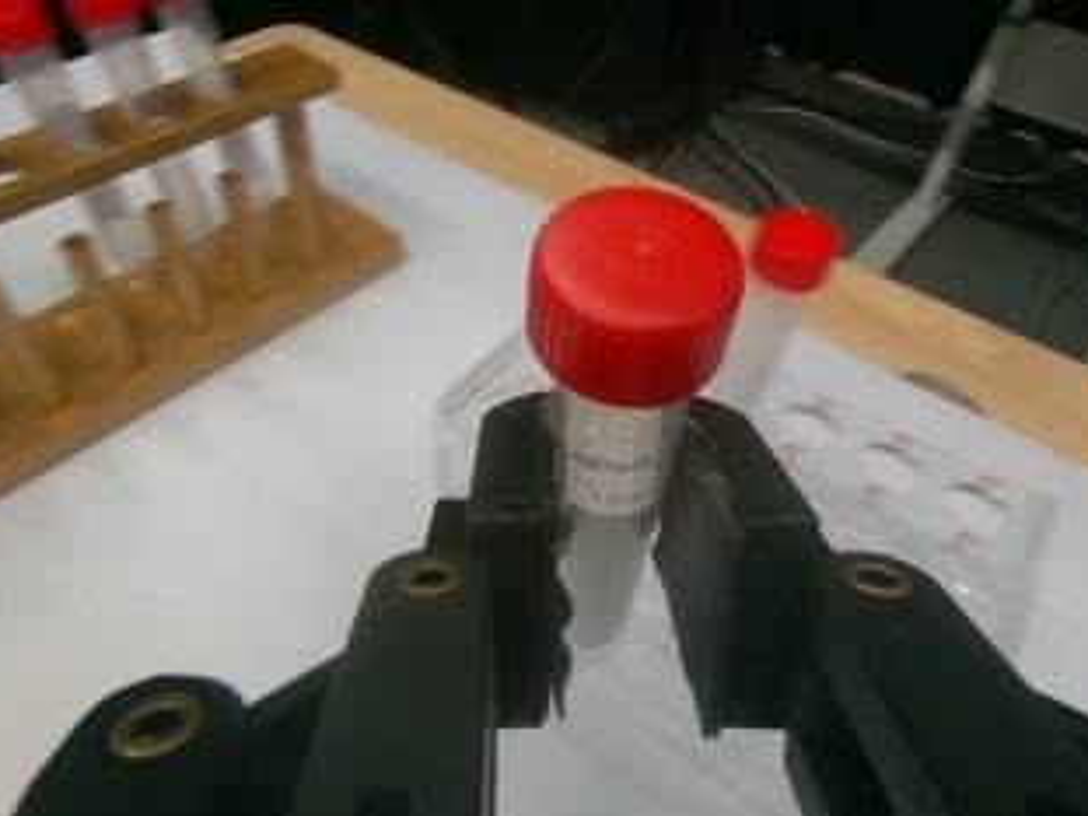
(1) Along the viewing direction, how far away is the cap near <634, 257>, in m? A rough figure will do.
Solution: 0.06 metres
